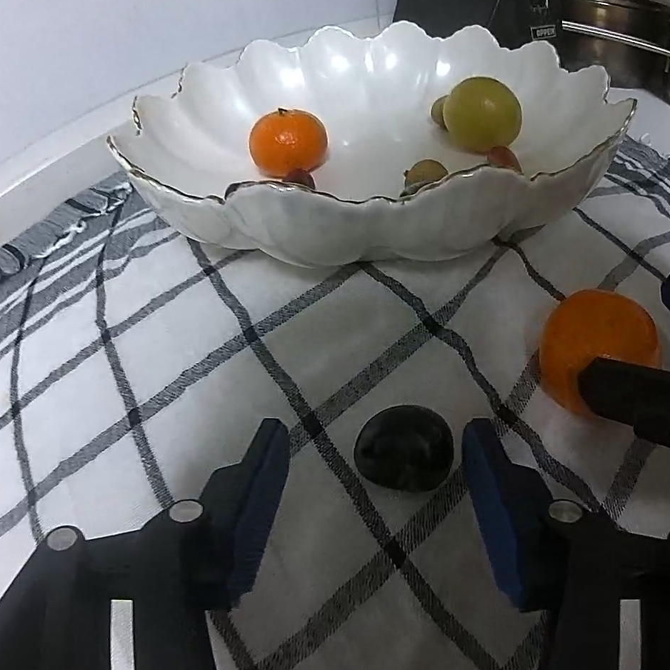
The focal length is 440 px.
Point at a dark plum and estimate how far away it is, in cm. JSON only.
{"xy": [403, 456], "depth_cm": 12.0}
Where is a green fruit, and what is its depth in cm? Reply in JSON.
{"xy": [483, 113], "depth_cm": 23.3}
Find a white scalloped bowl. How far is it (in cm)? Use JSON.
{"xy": [382, 231], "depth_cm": 14.6}
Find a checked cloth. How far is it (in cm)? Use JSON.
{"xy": [96, 403], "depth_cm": 15.9}
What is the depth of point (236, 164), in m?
0.263
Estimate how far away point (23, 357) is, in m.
0.178
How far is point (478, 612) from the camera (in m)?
0.102
